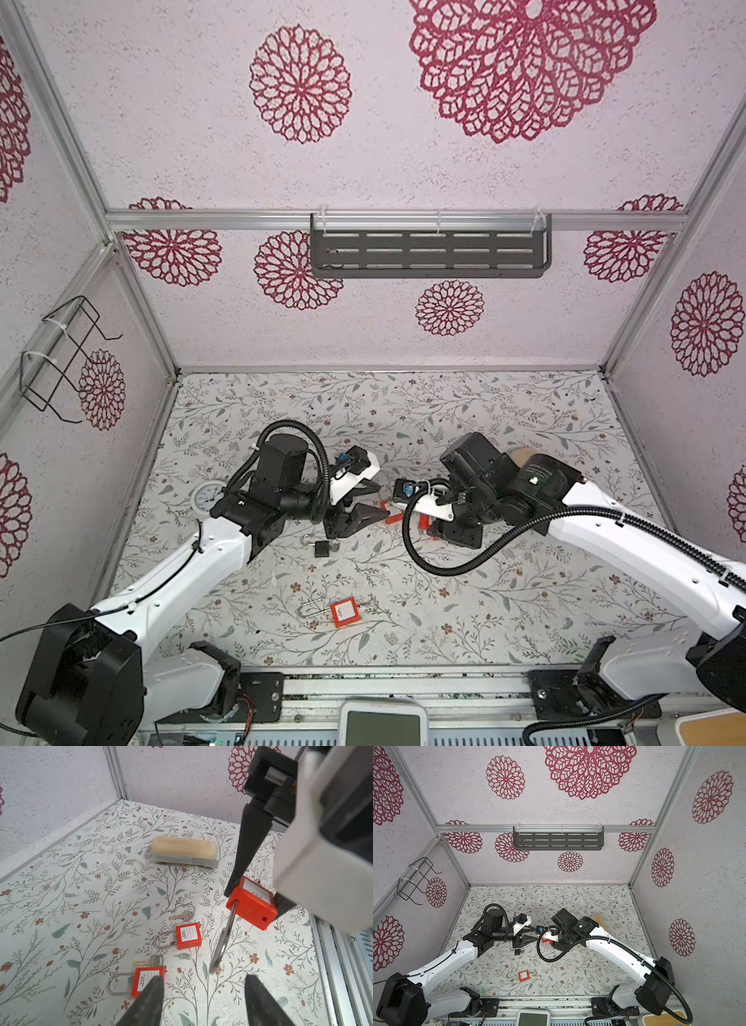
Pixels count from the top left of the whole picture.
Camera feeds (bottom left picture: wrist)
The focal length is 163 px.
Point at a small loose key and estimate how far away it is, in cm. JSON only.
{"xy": [182, 914], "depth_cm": 35.3}
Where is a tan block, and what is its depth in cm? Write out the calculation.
Location: (183, 846)
Edge pixels: (151, 847), (216, 855)
Size in pixels = sqrt((216 - 151)^2 + (855 - 847)^2) = 65 px
Actual size: about 17.2 cm
Distance from the camera = focal length * actual size / size in pixels = 163 * 17.2 / 65 = 43.1 cm
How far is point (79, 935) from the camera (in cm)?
31.1
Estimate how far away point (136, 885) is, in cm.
40.1
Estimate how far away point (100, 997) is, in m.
0.252
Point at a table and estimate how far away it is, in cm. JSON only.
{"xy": [60, 910], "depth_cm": 34.2}
